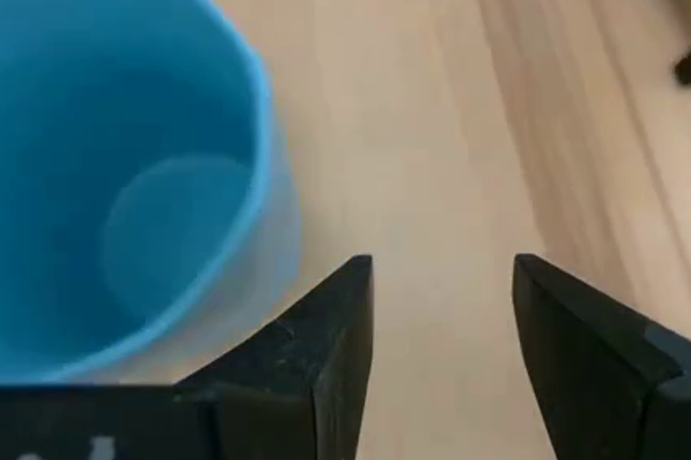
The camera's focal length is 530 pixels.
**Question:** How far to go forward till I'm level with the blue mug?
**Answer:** 0.062 m

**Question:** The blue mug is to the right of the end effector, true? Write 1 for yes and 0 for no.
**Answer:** 0

